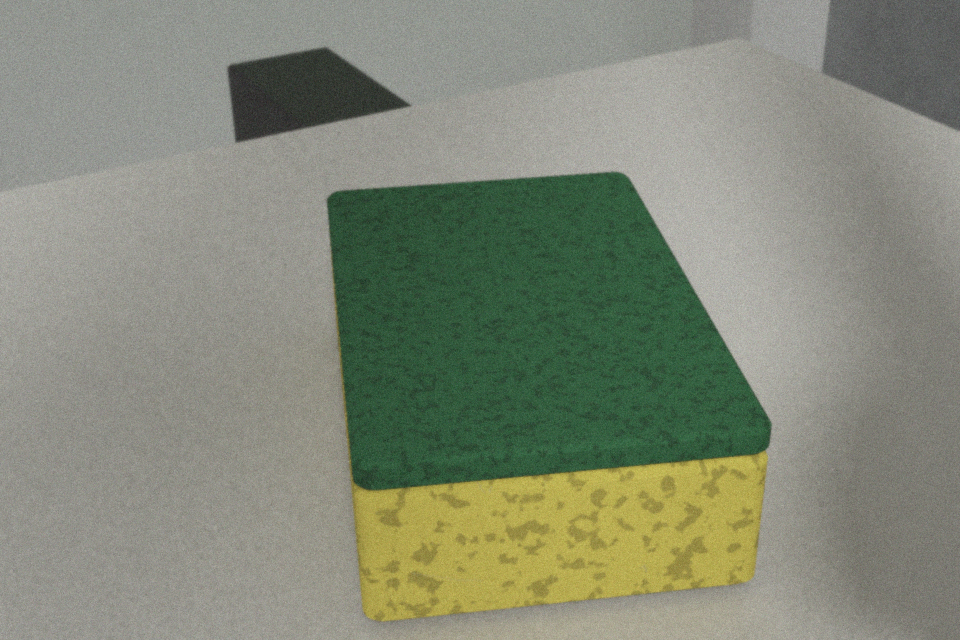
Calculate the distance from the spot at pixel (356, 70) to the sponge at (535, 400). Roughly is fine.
Roughly 132cm.
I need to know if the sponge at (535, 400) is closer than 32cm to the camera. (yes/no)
yes
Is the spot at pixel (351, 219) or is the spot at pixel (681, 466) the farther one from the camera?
the spot at pixel (351, 219)
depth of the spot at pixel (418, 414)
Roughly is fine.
Its depth is about 24cm.
